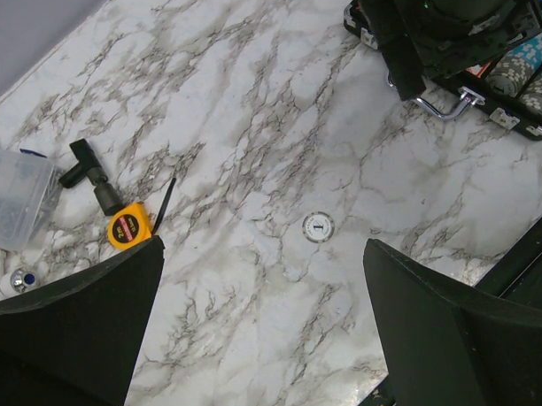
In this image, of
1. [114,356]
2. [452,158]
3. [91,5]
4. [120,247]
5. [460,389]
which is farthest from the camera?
[91,5]

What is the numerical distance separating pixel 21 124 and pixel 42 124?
0.039 metres

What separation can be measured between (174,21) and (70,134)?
243 mm

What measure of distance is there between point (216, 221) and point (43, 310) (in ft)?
1.290

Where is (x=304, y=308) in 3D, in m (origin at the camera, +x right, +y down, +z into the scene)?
(0.041, 0.129, 0.423)

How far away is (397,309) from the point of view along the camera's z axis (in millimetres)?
107

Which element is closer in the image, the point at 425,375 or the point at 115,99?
the point at 425,375

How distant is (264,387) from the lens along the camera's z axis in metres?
0.412

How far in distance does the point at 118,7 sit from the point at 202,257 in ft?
1.483

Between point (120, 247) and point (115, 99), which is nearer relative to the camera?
point (120, 247)

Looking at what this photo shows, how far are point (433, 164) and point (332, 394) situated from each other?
303 mm

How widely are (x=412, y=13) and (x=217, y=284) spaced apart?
0.361 metres

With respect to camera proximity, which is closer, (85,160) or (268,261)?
(268,261)

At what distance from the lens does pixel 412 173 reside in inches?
17.01

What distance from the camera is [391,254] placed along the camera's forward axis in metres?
0.120

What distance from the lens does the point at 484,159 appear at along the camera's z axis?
0.419 metres

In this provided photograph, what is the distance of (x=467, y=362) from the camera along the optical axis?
0.068m

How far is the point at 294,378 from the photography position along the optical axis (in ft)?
1.337

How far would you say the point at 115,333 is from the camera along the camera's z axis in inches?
4.23

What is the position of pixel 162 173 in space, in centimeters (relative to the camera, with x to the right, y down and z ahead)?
(-15.5, -4.2, 49.9)

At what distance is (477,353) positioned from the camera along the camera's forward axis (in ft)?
0.211

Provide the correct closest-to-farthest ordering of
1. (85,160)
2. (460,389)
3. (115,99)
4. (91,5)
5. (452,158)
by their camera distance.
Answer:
(460,389) < (452,158) < (85,160) < (115,99) < (91,5)

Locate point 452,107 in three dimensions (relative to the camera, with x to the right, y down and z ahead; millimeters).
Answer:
(235, -123, 440)
